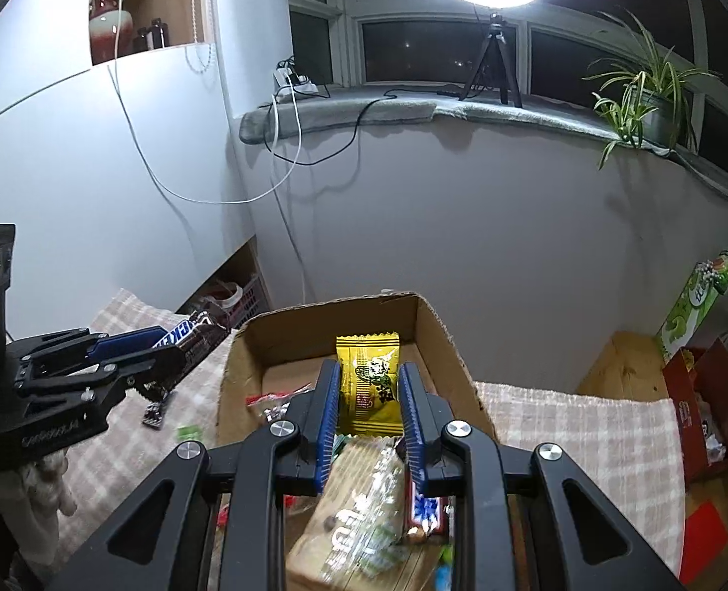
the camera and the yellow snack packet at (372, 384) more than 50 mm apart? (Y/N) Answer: Y
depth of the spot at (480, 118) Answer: 42.4 cm
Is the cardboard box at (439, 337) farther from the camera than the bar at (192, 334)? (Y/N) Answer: Y
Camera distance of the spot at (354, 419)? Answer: 11.2 cm
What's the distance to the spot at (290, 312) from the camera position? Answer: 25.9 cm
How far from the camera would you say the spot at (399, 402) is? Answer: 11.4 cm
